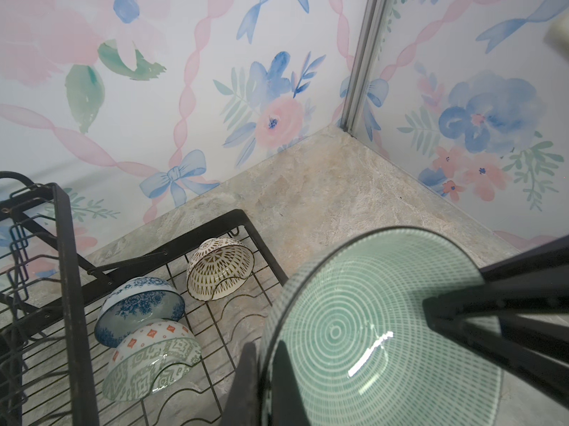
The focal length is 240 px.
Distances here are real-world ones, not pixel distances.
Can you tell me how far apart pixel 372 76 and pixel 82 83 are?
61.0 cm

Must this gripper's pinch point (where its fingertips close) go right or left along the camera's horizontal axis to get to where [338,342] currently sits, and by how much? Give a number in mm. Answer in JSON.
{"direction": "right", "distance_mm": 40}

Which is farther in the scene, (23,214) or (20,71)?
(20,71)

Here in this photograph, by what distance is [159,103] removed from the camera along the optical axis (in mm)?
389

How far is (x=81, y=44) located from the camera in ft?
0.95

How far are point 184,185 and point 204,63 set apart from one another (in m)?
0.23

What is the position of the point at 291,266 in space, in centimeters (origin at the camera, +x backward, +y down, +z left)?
(-45.5, 9.5, -1.1)

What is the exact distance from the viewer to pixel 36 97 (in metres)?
0.29

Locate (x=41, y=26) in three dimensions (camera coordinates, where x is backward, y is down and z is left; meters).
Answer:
(-0.258, -0.205, 0.285)

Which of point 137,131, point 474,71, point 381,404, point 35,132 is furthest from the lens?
point 474,71

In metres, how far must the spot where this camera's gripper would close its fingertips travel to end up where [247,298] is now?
0.34

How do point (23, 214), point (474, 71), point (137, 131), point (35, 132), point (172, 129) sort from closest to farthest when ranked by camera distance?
point (23, 214) → point (35, 132) → point (137, 131) → point (172, 129) → point (474, 71)

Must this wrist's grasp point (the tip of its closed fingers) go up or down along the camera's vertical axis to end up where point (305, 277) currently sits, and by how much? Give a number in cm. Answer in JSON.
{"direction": "up", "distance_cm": 3.0}

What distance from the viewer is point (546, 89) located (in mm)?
415

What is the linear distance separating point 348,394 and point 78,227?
0.52m

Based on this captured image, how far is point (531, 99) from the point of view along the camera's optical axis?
433 mm

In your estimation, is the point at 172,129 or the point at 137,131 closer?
the point at 137,131

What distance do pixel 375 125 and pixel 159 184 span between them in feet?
1.89

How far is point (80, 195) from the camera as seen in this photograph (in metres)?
0.39

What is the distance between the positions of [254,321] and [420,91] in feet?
1.86

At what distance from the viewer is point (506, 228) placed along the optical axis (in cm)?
54.5

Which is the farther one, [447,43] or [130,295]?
[447,43]

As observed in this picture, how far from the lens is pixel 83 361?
0.484 feet

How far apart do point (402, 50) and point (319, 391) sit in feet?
2.10

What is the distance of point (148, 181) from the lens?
0.46 meters

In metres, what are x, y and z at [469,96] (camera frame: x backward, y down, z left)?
(-0.495, -0.206, -0.348)

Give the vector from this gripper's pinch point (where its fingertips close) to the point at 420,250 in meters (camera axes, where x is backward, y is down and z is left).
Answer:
(-0.026, -0.036, -0.073)
